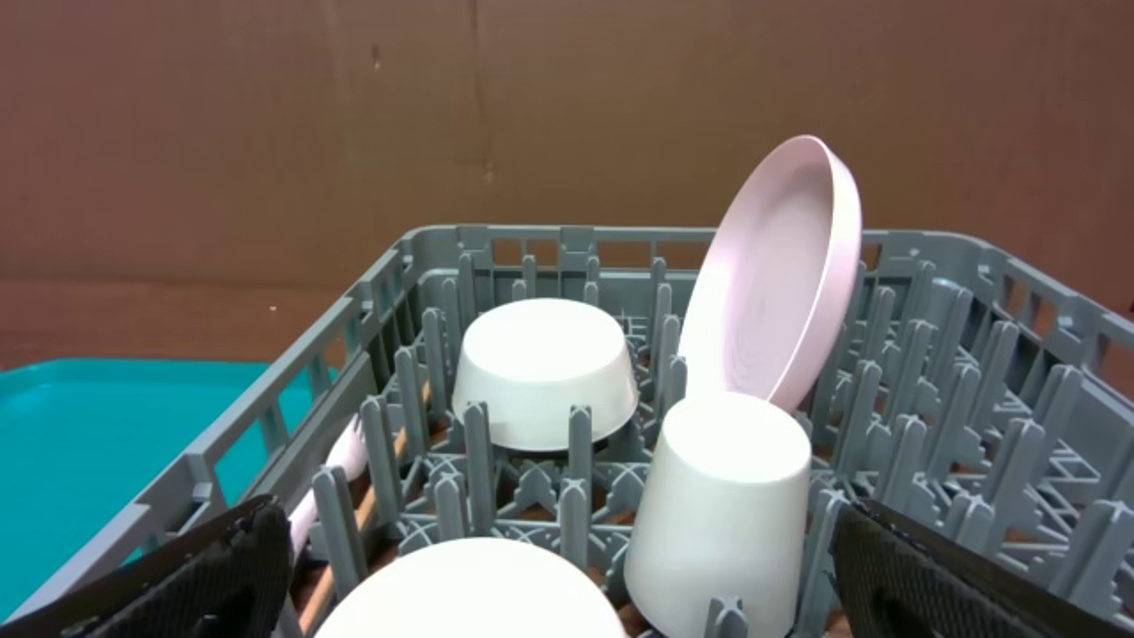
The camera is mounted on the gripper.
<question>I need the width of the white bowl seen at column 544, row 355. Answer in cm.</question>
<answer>For the white bowl seen at column 544, row 355, the width is 10.2 centimeters.</answer>
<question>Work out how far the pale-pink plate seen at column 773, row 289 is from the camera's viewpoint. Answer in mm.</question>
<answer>The depth of the pale-pink plate seen at column 773, row 289 is 343 millimeters.</answer>
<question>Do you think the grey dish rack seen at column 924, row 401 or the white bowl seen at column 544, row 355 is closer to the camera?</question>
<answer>The grey dish rack seen at column 924, row 401 and the white bowl seen at column 544, row 355 differ in depth, and the closer of them is the white bowl.</answer>
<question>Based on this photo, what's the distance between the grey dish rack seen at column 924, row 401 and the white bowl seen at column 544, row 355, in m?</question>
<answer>As the crow flies, the grey dish rack seen at column 924, row 401 to the white bowl seen at column 544, row 355 is 0.271 meters.</answer>
